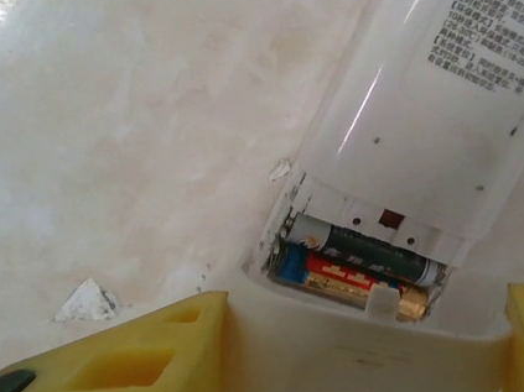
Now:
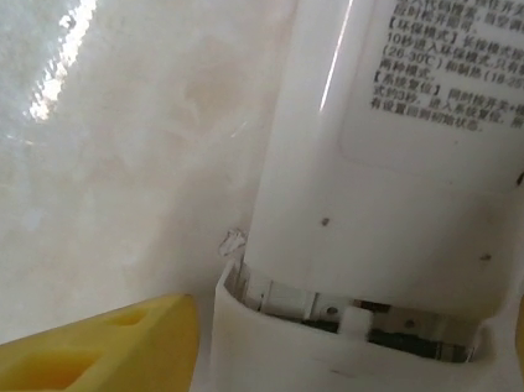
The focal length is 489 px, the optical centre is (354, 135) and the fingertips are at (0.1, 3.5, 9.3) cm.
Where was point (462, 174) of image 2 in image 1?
[477, 121]
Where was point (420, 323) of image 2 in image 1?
[419, 241]
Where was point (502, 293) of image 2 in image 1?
[486, 218]
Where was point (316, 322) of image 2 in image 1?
[343, 228]
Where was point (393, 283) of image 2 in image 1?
[414, 196]
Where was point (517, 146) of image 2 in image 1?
[515, 107]
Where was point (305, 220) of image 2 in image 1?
[363, 137]
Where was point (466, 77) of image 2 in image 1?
[492, 52]
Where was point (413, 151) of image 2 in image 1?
[448, 98]
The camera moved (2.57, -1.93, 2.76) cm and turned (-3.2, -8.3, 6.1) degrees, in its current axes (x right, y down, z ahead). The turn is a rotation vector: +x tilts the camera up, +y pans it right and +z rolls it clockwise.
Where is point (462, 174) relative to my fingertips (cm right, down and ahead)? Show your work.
In image 1: (477, 121)
Lens distortion: small
Without the rotation = (477, 121) rotated by (3.2, 8.3, -6.1) degrees = (552, 75)
Shift in y = 75 - 174 = -99 px
Pixels from centre = 75 - 135 = -60 px
Depth = (focal length * move down - pixels from centre * move ahead) / shift = (489 * (-1.93) - (-60) * 2.76) / (-99) = (-943.77 - (-165.6)) / (-99) = -778.17 / (-99) = 7.9 cm
Right of the camera = (x - centre x) * depth / focal length = (462 - 354) * 7.9 / 489 = 1.7 cm
Down from the camera = (y - centre y) * depth / focal length = (174 - 135) * 7.9 / 489 = 0.6 cm
Offset = (right, down, depth) - fingertips = (1.7, 0.6, 7.9) - (0.1, 3.5, 9.3) = (1.6, -2.9, -1.4) cm
Would closing now pinch that exact spot? no
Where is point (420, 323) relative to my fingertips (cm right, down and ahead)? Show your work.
In image 1: (419, 241)
Lens distortion: small
Without the rotation = (419, 241) rotated by (3.2, 8.3, -6.1) degrees = (502, 204)
Shift in y = 204 - 323 = -119 px
Pixels from centre = 204 - 135 = 69 px
Depth = (focal length * move down - pixels from centre * move ahead) / shift = (489 * (-1.93) - 69 * 2.76) / (-119) = (-943.77 - 190.44) / (-119) = -1134.21 / (-119) = 9.5 cm
Right of the camera = (x - centre x) * depth / focal length = (420 - 354) * 9.5 / 489 = 1.3 cm
Down from the camera = (y - centre y) * depth / focal length = (323 - 135) * 9.5 / 489 = 3.7 cm
Offset = (right, down, depth) - fingertips = (1.3, 3.7, 9.5) - (0.1, 3.5, 9.3) = (1.2, 0.2, 0.2) cm
Would closing now pinch that exact spot? yes
